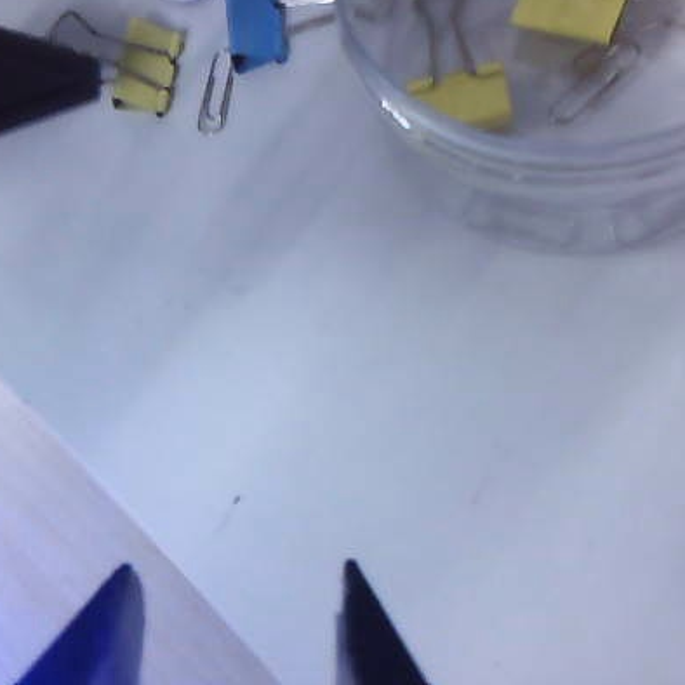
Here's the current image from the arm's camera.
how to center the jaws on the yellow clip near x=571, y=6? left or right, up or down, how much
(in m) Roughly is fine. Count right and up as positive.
+0.07, +0.03

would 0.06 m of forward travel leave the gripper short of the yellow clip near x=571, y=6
yes

